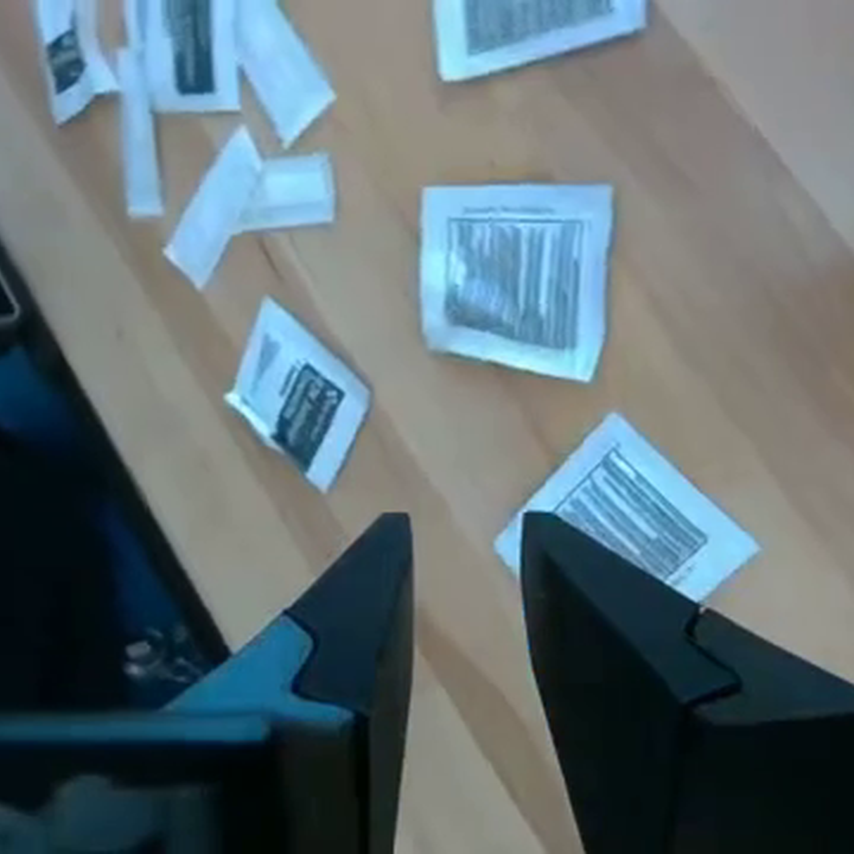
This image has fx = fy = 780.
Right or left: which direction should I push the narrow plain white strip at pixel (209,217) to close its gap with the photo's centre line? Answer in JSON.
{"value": "right"}

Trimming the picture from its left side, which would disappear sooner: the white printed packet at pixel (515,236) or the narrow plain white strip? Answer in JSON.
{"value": "the narrow plain white strip"}

